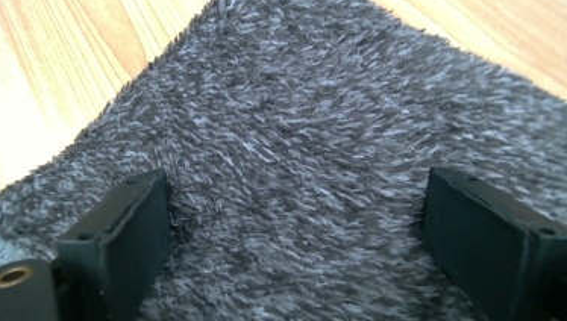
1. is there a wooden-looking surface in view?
yes, there's a light wood-grain surface at the top.
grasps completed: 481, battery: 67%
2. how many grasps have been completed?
481 grasps
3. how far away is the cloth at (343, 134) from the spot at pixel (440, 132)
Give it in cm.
About 3.1 centimetres
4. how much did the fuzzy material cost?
can't tell from a photo
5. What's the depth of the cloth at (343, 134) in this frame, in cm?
About 10.4 centimetres
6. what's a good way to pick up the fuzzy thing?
pinch a fold of it between the fingers and lift slowly so it doesn't slip.
